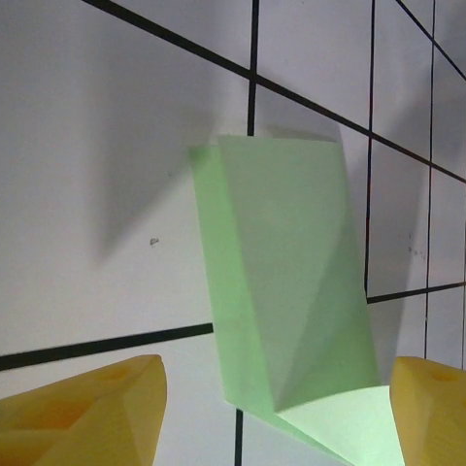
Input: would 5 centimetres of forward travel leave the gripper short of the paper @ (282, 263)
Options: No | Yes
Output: Yes
